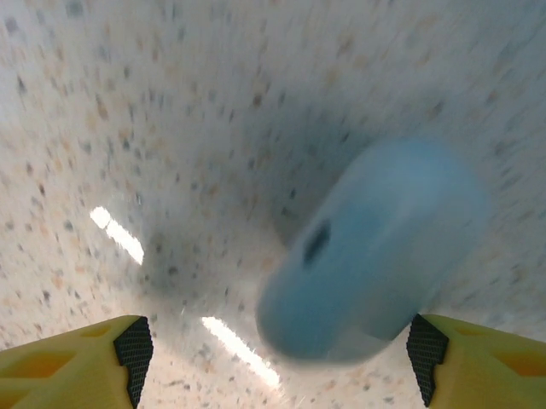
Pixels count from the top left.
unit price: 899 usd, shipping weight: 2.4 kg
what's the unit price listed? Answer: 899 usd
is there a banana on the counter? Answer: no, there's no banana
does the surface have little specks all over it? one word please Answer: yes
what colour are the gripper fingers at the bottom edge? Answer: they're yellow with black pads.
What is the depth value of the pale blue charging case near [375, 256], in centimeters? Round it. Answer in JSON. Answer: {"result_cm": 9}
